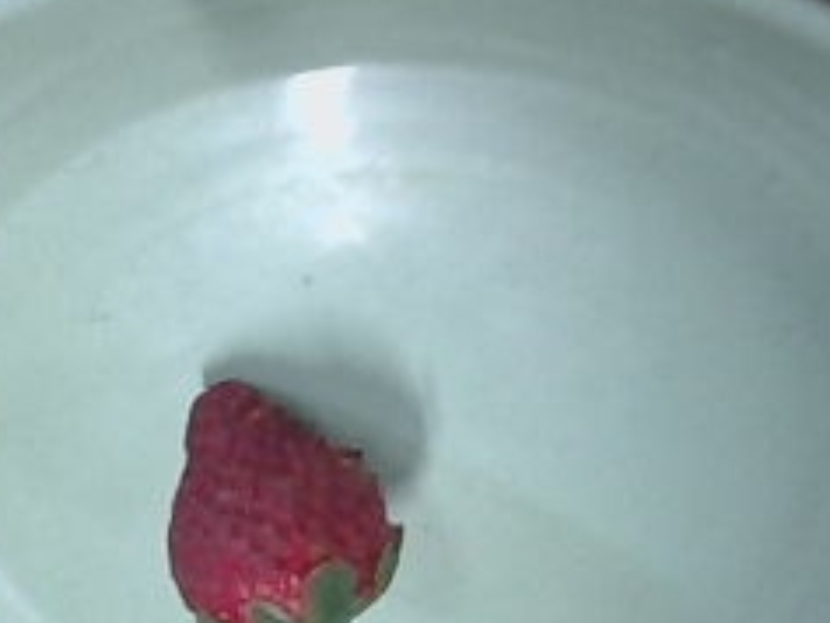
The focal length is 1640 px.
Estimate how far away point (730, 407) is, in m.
0.21
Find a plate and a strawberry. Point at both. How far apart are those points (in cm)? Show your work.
Plate: at (758, 390), depth ≈ 20.7 cm
Strawberry: at (281, 537), depth ≈ 21.2 cm
Gap in the image plane ≈ 6.3 cm
Depth gap = 21.2 - 20.7 = 0.5 cm
Distance = sqrt(gap in the image plane^2 + depth gap^2) = sqrt(6.3^2 + 0.5^2) = 6.3 cm
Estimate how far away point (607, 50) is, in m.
0.17
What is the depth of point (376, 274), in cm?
20.4
